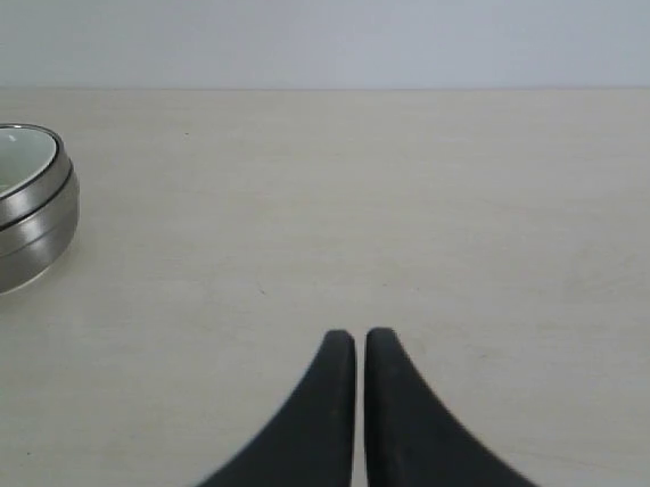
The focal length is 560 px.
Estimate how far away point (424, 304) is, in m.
0.37
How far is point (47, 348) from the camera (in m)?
0.35
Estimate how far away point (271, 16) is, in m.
0.62
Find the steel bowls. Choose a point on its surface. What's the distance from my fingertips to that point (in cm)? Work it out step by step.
Where the fingertips would meet: pixel (360, 368), depth ≈ 12.0 cm
Steel bowls: pixel (33, 222), depth ≈ 36.4 cm
Ahead = object depth − fingertip depth = 36.4 − 12.0 = 24.4 cm
Right of the fingertips ≈ -21.1 cm
Down from the fingertips ≈ -3.0 cm
Straight-line distance = √(ahead² + right² + down²) = √(24.4² + (-21.1)² + (-3.0)²) = 32.4 cm
